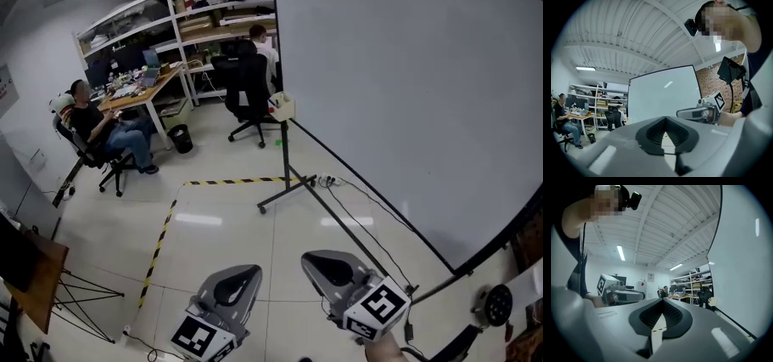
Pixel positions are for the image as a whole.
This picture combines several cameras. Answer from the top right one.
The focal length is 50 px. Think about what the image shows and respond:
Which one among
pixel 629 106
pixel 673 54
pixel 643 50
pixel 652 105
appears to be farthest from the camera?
pixel 673 54

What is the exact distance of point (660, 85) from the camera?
73.7cm

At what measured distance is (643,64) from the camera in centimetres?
208.6

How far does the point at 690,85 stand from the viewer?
62.9cm

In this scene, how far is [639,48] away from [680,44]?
1.297 metres

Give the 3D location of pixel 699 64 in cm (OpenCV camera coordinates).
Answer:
(176.4, -125.0, 212.0)

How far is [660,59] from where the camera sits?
6.285 feet

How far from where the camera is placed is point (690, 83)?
2.077 feet

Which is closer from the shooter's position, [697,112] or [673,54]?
[697,112]

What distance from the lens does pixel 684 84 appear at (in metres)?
0.650

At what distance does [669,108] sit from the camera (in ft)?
2.079

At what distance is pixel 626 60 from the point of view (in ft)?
5.389

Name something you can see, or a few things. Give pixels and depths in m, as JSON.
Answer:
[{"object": "brick wall", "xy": [709, 85], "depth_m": 1.633}]

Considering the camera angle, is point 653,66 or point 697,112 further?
point 653,66

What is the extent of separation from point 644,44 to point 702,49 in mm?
1961

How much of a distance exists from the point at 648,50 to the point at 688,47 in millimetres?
1316

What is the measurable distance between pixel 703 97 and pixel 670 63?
1.989m

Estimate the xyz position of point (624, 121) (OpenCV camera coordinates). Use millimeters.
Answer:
(-613, 503, 637)
